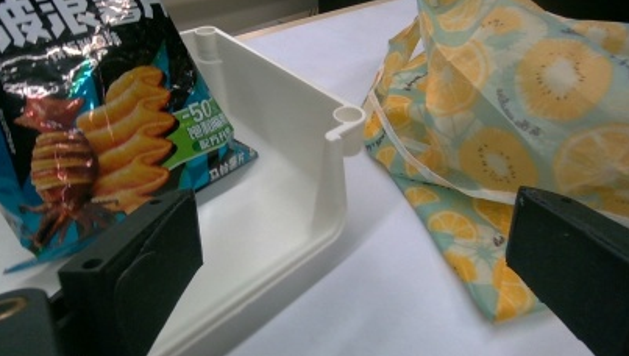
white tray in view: yes
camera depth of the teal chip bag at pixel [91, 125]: 0.19m
